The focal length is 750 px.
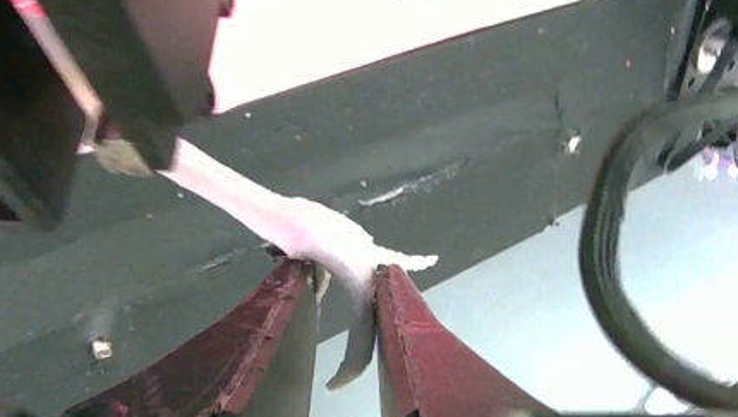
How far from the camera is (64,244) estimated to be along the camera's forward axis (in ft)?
0.75

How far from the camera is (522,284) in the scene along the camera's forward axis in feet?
1.40

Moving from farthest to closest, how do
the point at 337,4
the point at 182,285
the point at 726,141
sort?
the point at 726,141 > the point at 182,285 > the point at 337,4

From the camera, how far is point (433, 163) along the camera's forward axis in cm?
31.8

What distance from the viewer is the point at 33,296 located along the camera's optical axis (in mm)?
232

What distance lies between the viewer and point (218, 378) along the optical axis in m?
0.09

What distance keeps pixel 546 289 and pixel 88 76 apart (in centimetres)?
39.2

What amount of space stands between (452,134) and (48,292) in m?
0.17

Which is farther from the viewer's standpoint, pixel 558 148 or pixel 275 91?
pixel 558 148

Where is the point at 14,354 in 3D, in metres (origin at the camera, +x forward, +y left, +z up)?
(0.239, 0.114, -0.047)

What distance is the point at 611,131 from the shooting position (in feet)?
1.30

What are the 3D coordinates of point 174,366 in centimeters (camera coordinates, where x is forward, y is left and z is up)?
(9.1, 2.4, -1.9)

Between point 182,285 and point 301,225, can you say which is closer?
point 301,225

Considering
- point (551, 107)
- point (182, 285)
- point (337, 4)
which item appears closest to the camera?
point (337, 4)

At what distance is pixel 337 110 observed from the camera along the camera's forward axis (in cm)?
27.0

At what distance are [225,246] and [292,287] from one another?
150 mm

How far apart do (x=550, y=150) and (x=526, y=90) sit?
49 mm

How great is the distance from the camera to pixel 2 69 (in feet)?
0.31

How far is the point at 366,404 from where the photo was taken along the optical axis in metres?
0.39

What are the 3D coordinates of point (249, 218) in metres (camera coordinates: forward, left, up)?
(0.142, 0.023, -0.002)

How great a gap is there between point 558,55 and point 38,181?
0.893ft

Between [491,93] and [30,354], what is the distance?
0.20 meters

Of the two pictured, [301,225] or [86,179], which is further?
[86,179]
